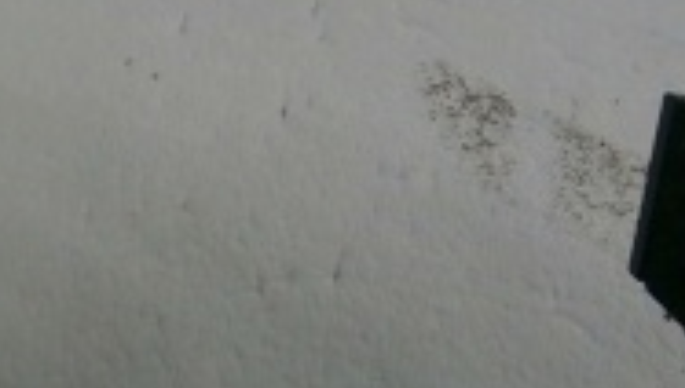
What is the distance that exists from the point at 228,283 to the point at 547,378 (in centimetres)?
5.4

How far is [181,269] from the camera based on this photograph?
13.8cm

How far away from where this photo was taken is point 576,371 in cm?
14.6

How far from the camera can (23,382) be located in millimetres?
124

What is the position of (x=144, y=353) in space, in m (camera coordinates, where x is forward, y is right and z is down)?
(0.130, -0.032, 0.026)

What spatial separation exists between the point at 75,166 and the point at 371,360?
62 mm

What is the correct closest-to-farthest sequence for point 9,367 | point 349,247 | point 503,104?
point 9,367 → point 349,247 → point 503,104

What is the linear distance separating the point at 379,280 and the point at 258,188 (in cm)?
2.6

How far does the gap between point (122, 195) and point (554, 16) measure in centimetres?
10.1

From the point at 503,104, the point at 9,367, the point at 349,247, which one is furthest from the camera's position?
the point at 503,104

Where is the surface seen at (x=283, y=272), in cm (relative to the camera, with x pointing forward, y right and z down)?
(14.2, -1.1, 1.3)

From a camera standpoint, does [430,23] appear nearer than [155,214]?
No

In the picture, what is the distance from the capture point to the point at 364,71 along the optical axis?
164 mm

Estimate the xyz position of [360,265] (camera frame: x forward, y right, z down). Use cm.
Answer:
(14.6, 0.3, 1.2)

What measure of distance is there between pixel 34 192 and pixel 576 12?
0.120 metres

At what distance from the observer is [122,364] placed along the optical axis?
129 mm

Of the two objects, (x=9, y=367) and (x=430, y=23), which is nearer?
(x=9, y=367)

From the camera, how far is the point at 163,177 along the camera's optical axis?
0.144 m

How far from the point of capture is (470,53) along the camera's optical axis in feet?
0.562

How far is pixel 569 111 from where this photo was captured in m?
0.169

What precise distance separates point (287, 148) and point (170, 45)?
0.106ft

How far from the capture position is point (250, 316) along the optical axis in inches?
5.40
